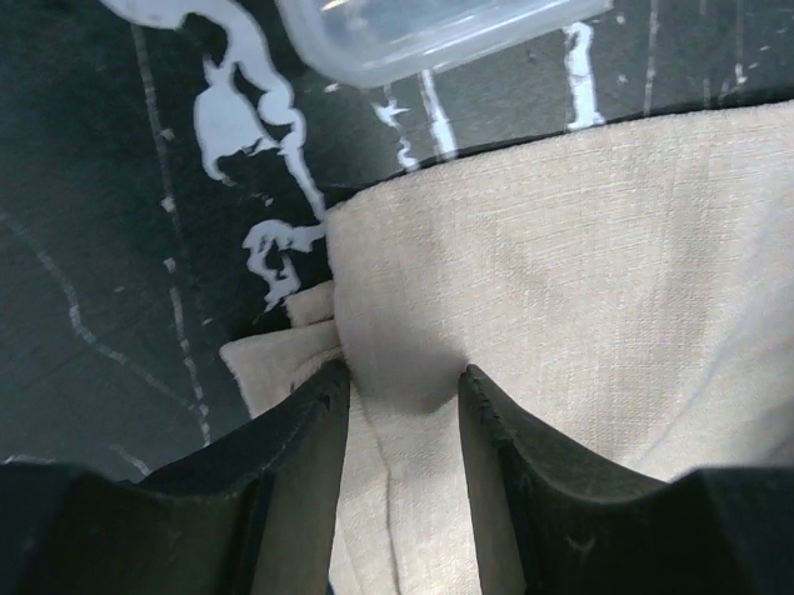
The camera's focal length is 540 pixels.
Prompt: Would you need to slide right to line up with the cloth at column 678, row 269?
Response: Yes

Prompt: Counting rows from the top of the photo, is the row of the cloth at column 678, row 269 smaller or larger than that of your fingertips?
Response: Smaller

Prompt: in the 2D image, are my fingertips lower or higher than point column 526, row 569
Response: Higher

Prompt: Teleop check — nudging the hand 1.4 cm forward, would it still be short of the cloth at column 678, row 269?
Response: Yes

